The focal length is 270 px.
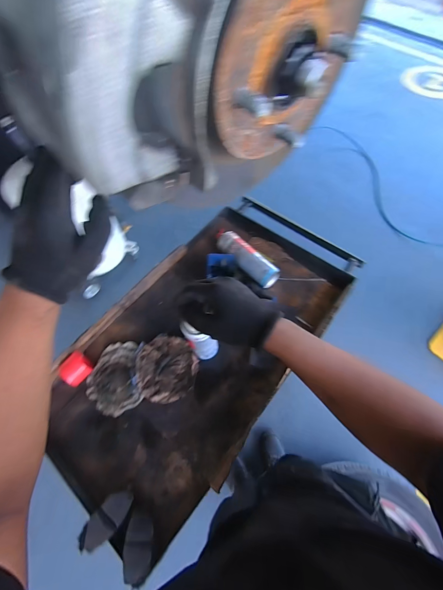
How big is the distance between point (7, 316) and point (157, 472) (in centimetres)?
50.3

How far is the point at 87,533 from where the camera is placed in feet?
1.713

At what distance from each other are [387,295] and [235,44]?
198.3cm

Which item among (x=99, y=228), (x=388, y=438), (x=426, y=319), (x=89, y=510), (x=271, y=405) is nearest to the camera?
(x=99, y=228)

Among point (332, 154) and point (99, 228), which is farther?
point (332, 154)

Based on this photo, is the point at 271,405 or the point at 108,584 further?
the point at 271,405

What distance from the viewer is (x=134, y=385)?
66.5cm

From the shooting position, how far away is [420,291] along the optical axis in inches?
65.57

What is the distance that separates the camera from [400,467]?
32.0cm

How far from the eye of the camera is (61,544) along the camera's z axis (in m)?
0.503

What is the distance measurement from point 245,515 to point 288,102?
0.641m

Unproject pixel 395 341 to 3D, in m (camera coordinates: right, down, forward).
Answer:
(1.035, 0.273, 1.672)

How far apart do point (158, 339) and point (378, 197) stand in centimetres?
197.3

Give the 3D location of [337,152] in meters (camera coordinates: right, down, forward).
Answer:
(0.887, -1.096, 2.068)

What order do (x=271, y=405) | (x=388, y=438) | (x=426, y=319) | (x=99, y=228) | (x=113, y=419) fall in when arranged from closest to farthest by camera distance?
(x=99, y=228)
(x=388, y=438)
(x=113, y=419)
(x=271, y=405)
(x=426, y=319)

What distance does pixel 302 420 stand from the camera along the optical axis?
1246mm

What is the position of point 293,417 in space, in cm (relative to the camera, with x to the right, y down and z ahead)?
(32.4, 55.0, 126.9)

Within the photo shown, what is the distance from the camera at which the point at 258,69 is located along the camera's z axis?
181 millimetres

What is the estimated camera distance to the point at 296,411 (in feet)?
4.165

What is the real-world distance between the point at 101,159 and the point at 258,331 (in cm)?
26.7

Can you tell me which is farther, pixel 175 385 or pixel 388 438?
pixel 175 385

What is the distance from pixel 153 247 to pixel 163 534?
141.8 centimetres

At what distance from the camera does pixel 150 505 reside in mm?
574
